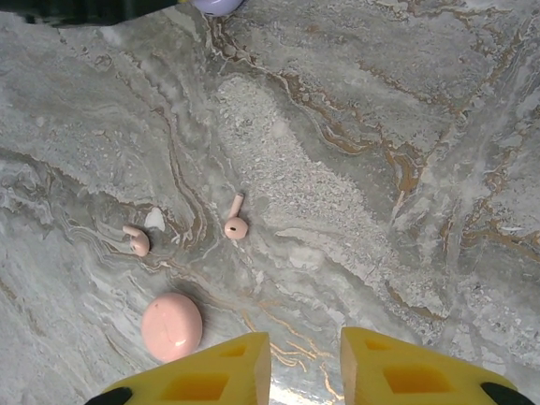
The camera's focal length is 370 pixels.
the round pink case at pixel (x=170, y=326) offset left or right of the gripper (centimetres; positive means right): -9.4
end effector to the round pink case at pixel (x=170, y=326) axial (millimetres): 126
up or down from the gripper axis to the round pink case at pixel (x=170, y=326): down
